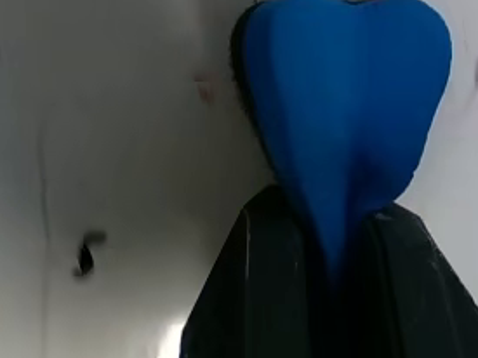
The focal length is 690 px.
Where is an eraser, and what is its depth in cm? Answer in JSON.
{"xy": [348, 96], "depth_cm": 10.9}
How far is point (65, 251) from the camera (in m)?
0.125
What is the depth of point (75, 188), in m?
0.122
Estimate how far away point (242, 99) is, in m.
0.128
